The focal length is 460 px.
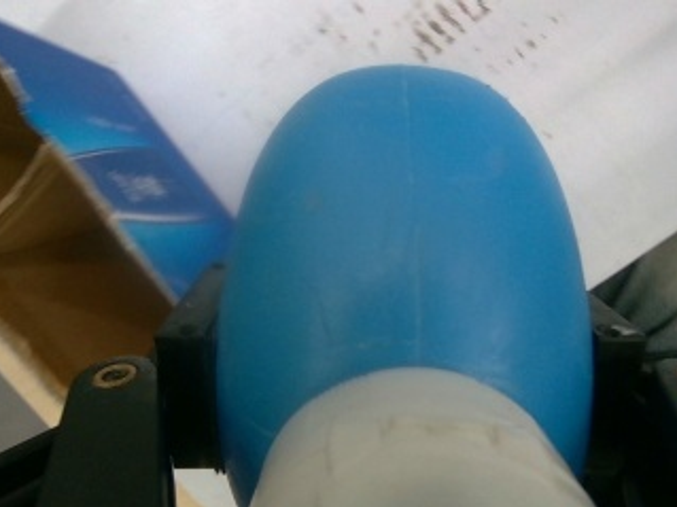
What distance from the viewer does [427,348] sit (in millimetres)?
65

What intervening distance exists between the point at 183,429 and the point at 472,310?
51mm

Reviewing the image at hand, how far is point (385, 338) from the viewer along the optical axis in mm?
66

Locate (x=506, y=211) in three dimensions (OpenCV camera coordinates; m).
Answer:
(0.026, -0.007, 0.073)

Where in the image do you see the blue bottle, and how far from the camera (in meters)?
(406, 264), 0.068 meters

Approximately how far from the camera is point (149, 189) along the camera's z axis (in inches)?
11.24

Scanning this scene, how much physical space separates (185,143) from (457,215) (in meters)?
0.355

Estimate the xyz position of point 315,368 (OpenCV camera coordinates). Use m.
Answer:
(-0.003, 0.016, 0.066)

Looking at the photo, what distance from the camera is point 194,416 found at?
0.251ft

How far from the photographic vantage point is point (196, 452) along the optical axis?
78mm

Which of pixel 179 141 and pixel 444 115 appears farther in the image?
pixel 179 141

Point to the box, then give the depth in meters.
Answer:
(41, 213), 0.273 meters

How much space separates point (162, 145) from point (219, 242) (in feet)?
0.315

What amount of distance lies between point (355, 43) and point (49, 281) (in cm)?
27.8

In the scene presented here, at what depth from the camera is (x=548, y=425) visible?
2.66 inches

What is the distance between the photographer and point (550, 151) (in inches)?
14.08

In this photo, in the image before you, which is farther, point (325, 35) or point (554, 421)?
point (325, 35)

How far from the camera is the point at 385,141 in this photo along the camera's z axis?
0.251ft
